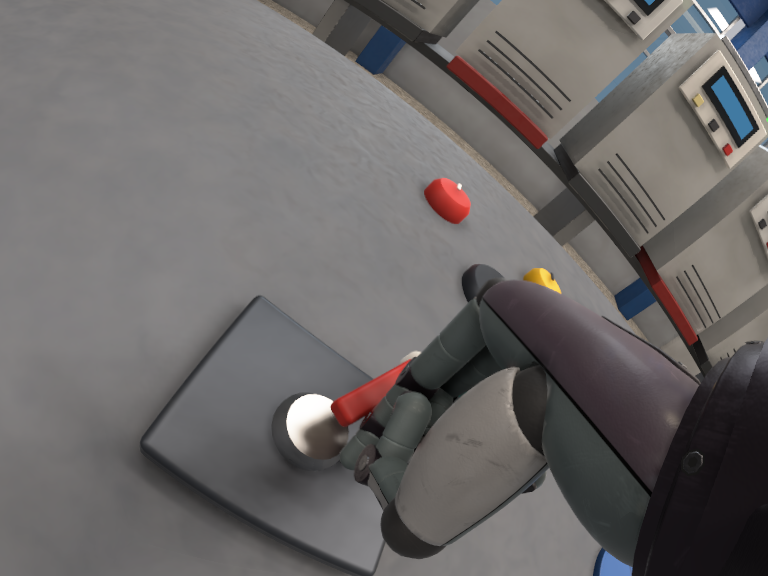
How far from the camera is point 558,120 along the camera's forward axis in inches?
59.60

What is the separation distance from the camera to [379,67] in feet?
11.02

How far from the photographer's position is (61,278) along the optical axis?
0.527 feet

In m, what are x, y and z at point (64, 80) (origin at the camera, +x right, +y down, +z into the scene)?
(-0.307, -0.199, 0.222)

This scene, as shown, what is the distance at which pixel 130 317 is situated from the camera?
0.592 ft

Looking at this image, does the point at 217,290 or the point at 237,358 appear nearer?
the point at 237,358

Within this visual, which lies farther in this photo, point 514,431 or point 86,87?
point 86,87

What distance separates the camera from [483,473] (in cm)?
7.5

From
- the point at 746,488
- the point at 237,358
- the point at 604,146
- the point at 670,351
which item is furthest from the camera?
the point at 670,351

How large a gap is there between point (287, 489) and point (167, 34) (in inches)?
21.42

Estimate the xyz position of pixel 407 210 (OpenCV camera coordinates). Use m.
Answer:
(0.028, -0.093, 0.437)

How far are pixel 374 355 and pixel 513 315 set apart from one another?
0.623ft

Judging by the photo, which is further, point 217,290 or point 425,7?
point 425,7

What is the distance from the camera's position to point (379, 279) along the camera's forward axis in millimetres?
333

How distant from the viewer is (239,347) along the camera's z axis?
19.3cm

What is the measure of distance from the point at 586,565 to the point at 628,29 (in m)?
1.92

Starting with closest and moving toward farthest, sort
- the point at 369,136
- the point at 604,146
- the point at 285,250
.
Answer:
the point at 285,250
the point at 369,136
the point at 604,146

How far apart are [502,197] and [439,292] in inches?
16.62

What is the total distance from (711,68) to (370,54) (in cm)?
313.0

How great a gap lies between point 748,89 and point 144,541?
7.838ft

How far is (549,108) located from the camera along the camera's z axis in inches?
58.88

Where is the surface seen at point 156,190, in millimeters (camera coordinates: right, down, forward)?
(-171, -73, 237)

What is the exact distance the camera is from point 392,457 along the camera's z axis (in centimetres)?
12.9
